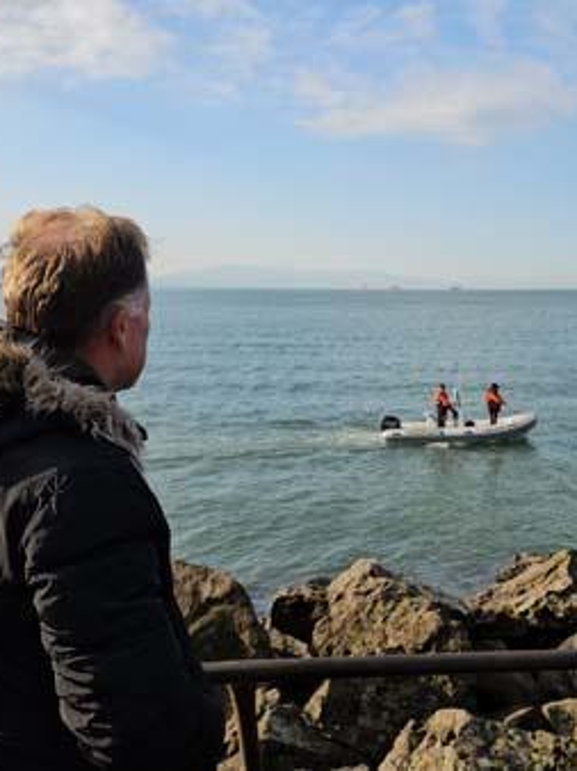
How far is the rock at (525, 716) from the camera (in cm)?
492.4
